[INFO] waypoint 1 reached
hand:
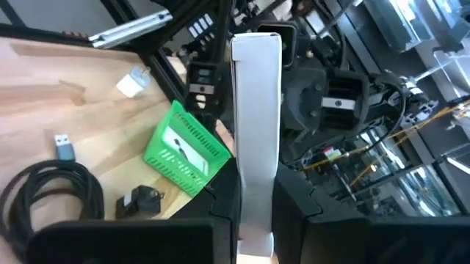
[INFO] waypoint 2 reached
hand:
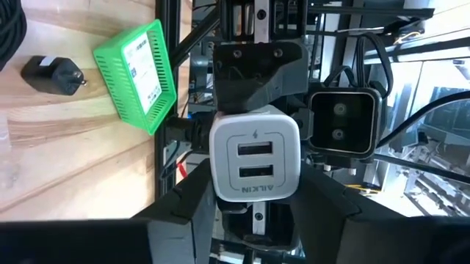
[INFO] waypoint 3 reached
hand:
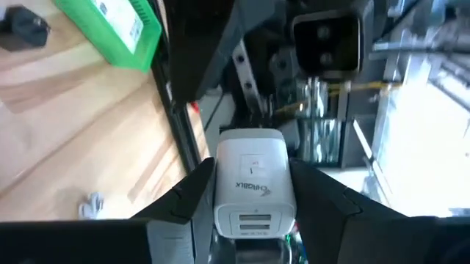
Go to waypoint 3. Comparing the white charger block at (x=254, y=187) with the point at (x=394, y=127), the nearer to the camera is the white charger block at (x=254, y=187).
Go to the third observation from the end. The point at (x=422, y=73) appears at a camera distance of 141.9 inches.
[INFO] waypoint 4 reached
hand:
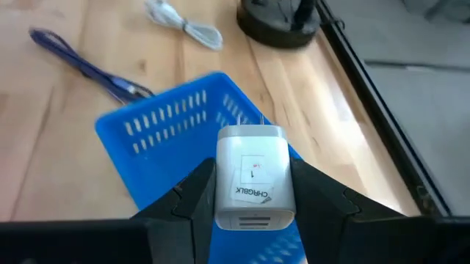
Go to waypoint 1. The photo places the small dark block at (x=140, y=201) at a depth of 10.0 inches.
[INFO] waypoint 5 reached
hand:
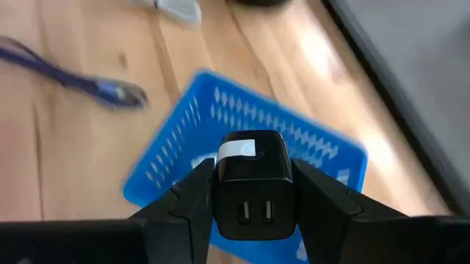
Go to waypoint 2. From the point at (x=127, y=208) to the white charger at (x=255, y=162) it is 17.4 inches.
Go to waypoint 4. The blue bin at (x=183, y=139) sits 9.0 inches from the camera.
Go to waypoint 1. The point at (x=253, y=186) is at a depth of 3.5 inches.
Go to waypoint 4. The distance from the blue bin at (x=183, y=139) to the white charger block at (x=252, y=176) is 5.9 inches.
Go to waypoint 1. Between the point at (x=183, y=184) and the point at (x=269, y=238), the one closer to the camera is the point at (x=269, y=238).
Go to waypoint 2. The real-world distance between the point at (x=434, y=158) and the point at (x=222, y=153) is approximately 138.6 inches.
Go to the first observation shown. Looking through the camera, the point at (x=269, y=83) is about 3.0 inches away.
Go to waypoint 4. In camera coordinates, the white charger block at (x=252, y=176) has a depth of 3.5 inches.
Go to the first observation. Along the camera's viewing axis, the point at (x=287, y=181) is 3.1 inches out.
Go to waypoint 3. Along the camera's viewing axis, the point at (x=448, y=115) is 112.4 inches out.
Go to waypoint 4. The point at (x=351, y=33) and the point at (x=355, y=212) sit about 93.2 inches from each other.
